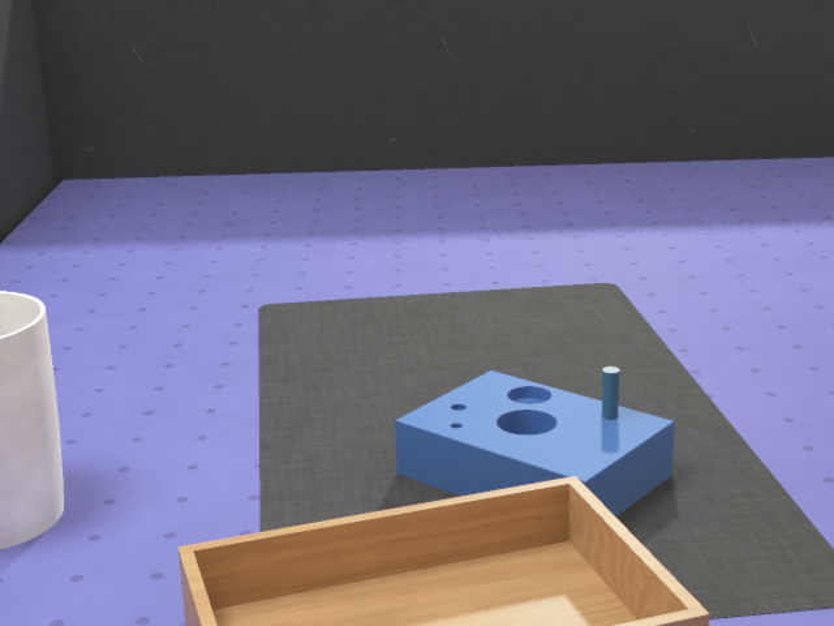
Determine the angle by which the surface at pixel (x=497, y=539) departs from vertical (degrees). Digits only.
0
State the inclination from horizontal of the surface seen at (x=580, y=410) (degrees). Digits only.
0
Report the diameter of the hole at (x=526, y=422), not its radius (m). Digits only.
0.038
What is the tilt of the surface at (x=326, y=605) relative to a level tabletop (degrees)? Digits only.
0
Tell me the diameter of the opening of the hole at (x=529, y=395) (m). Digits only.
0.029
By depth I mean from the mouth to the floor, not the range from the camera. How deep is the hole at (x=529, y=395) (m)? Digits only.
0.009
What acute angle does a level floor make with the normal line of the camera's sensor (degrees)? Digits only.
20
